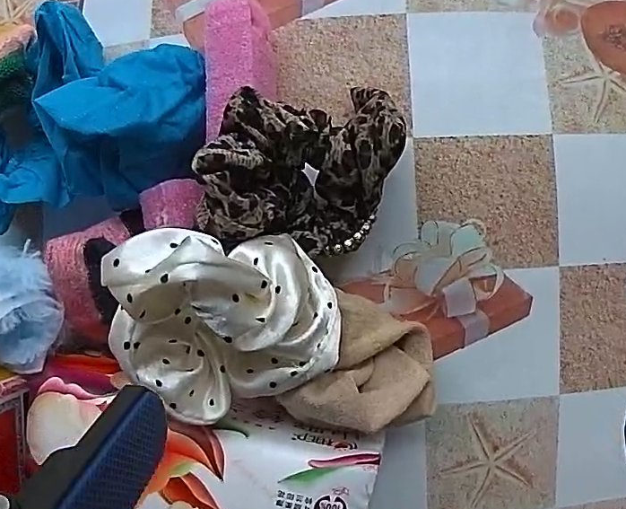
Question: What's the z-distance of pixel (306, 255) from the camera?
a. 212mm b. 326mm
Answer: a.

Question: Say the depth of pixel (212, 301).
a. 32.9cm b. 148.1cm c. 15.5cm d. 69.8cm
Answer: c.

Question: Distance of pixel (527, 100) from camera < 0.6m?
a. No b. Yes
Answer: b.

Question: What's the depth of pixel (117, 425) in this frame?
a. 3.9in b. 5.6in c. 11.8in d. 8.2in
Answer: a.

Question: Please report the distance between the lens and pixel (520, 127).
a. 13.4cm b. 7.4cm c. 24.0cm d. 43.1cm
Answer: c.

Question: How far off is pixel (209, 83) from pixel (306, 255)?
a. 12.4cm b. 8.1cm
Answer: b.

